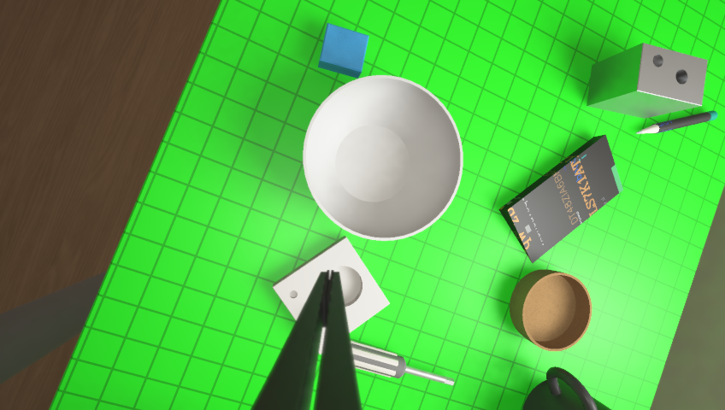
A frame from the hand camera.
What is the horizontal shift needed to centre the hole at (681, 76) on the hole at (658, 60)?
3.1 cm
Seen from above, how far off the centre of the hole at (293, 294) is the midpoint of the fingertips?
5.4 cm
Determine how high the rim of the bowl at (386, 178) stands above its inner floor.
4.7 cm
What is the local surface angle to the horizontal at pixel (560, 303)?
0 deg
